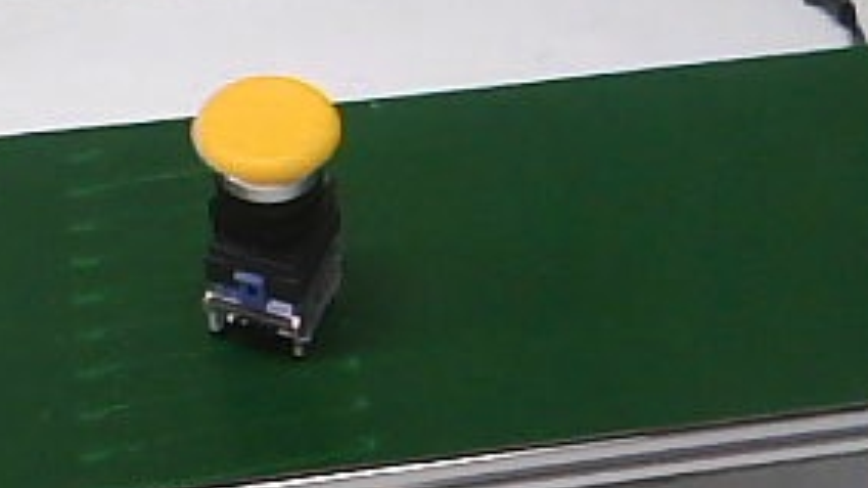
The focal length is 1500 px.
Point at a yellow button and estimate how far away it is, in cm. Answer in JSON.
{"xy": [268, 130], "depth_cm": 38.0}
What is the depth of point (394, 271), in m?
0.446
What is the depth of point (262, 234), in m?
0.393
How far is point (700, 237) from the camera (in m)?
0.454
